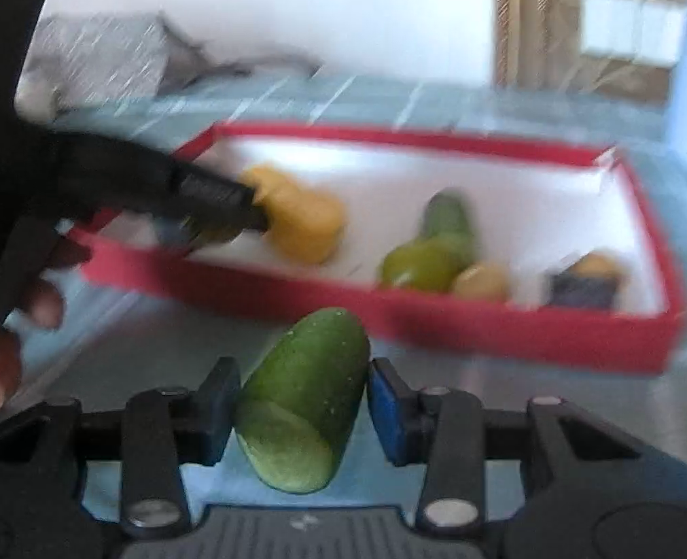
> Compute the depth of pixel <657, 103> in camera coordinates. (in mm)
625 millimetres.
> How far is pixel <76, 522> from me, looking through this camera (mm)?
51 millimetres.
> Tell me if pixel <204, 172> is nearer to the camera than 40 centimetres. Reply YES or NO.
YES.
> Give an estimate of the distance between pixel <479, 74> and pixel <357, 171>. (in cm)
50.7 centimetres.
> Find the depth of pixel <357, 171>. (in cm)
37.6 centimetres.
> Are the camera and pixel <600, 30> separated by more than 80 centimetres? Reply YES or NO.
NO.
